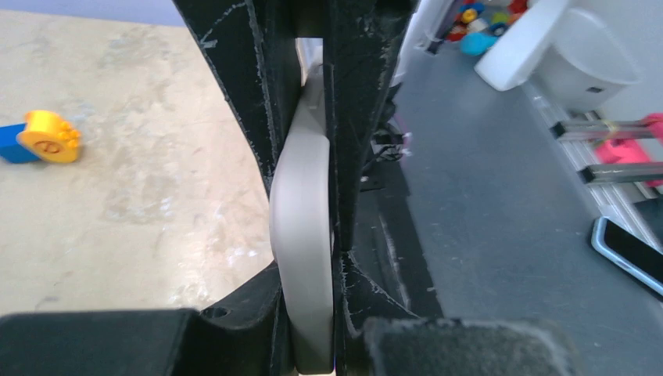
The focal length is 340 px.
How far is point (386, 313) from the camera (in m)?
0.07
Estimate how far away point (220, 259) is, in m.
0.41
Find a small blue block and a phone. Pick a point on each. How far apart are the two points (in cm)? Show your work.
Small blue block: pixel (19, 153), depth ≈ 39.4 cm
Phone: pixel (627, 251), depth ≈ 55.0 cm
Difference in the image plane ≈ 86.9 cm
Depth difference = 55.0 − 39.4 = 15.6 cm
Total distance = √(difference in the image plane² + depth difference²) = √(86.9² + 15.6²) = 88.3 cm
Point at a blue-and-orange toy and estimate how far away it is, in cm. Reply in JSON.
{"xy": [42, 139], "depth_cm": 38.2}
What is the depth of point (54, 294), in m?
0.35
